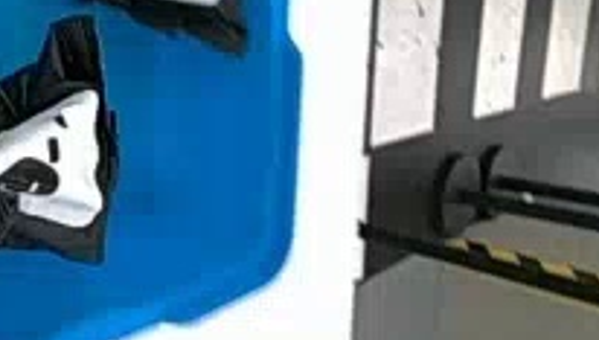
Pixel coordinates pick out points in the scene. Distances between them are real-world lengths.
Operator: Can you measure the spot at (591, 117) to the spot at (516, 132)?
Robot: roughly 110 centimeters
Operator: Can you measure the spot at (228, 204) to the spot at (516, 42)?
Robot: roughly 266 centimeters
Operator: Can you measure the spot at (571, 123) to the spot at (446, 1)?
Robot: roughly 166 centimeters
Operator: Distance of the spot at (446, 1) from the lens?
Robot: roughly 221 centimeters
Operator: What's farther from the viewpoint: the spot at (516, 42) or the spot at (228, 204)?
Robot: the spot at (516, 42)
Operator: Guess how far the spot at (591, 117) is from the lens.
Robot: roughly 381 centimeters
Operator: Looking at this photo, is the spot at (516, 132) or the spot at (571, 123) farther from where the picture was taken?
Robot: the spot at (571, 123)
